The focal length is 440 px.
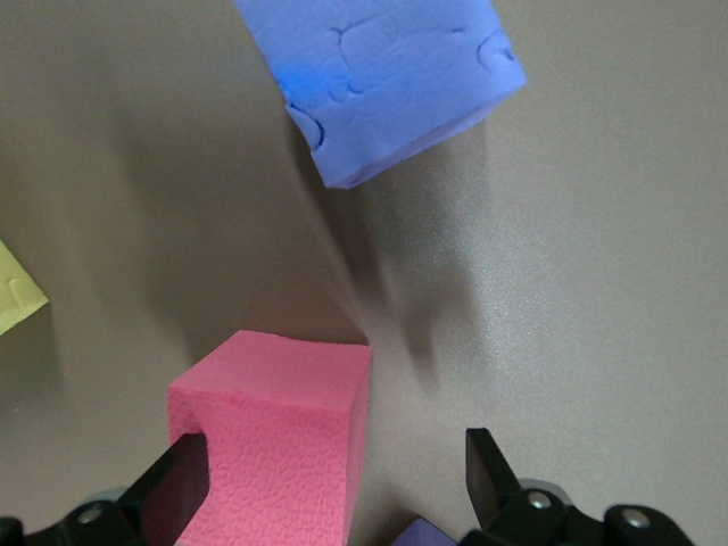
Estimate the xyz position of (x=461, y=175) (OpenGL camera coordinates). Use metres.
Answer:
(0.037, 0.039, -0.173)

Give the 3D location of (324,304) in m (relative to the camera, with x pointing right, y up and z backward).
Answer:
(-0.018, -0.012, -0.187)

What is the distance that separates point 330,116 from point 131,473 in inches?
7.70

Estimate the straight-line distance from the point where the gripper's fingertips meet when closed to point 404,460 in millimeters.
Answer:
51

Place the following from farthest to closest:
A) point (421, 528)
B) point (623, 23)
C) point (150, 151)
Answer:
1. point (421, 528)
2. point (150, 151)
3. point (623, 23)

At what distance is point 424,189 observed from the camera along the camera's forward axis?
17.5 cm

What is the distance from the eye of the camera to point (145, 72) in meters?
0.173

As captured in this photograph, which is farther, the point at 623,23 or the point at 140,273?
the point at 140,273

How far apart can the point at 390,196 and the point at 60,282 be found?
0.150 m

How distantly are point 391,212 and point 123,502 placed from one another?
0.128m

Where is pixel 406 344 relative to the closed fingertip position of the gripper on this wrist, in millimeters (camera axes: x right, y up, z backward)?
(28, 30, -24)

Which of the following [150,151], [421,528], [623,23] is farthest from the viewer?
[421,528]

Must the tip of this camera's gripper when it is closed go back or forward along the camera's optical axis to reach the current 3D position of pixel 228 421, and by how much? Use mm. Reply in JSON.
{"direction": "back", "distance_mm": 27}

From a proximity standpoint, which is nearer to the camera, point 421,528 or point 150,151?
point 150,151

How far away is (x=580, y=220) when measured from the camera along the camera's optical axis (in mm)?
173

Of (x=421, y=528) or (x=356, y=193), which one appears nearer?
(x=356, y=193)

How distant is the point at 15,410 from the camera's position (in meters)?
0.207

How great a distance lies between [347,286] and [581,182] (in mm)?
101

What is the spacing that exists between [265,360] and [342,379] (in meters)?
0.031

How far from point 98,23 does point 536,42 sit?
16.8 centimetres

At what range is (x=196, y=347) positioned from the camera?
0.639 feet

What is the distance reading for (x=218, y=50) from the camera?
169 mm

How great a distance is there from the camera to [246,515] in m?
0.142

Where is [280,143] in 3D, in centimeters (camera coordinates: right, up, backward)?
(-3.4, 5.2, -17.5)

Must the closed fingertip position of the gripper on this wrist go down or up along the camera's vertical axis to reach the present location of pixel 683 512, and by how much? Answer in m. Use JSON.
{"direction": "down", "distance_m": 0.046}

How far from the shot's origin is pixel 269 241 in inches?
7.22

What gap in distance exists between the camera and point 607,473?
7.63 inches
